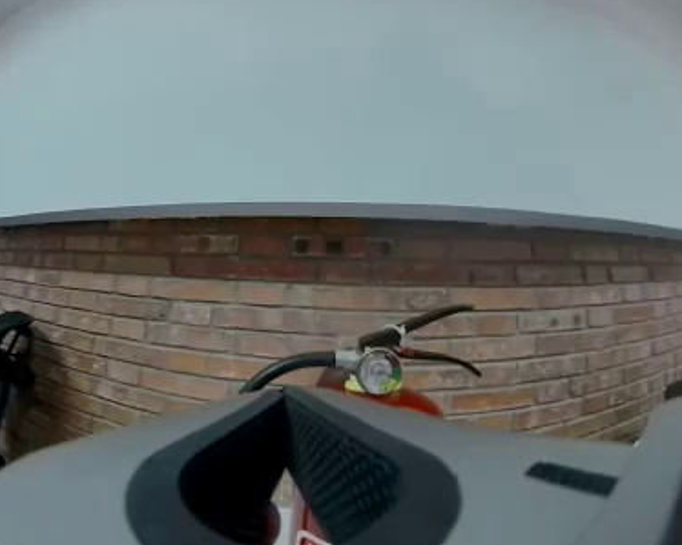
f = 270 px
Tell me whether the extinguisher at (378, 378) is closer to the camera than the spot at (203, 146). Yep.
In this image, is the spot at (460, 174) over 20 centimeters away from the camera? Yep.
